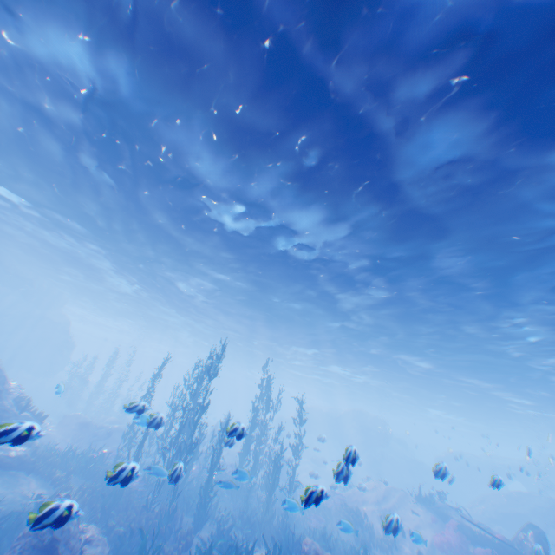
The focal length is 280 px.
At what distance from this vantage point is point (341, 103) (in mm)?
6910

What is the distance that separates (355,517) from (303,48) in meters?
23.6

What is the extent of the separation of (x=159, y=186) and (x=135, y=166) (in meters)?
1.09

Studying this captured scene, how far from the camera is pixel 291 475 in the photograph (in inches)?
623

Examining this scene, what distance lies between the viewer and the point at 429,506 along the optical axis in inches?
742

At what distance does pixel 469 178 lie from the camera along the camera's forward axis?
7.77 metres

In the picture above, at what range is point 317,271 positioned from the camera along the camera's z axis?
14.5 m

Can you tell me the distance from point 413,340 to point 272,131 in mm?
17256

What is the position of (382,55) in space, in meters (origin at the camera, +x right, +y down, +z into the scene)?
(2.22, -4.69, 5.85)

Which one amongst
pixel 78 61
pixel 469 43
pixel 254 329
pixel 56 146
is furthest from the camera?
pixel 254 329

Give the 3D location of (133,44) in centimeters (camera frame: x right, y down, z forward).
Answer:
(-362, -583, 695)

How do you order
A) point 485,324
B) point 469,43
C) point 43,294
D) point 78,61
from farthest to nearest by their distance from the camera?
1. point 43,294
2. point 485,324
3. point 78,61
4. point 469,43

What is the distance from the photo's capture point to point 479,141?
22.5ft

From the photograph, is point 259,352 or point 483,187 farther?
point 259,352

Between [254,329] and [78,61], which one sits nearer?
[78,61]

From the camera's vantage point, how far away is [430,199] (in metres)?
8.71

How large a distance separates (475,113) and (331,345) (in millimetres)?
21886

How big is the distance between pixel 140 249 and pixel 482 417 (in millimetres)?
46197

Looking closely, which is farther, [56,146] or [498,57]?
[56,146]

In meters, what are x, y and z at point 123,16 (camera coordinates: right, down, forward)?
(-3.59, -6.07, 6.46)

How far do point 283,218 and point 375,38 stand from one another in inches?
257

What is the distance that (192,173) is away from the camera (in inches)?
412

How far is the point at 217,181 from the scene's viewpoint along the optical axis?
10500 millimetres
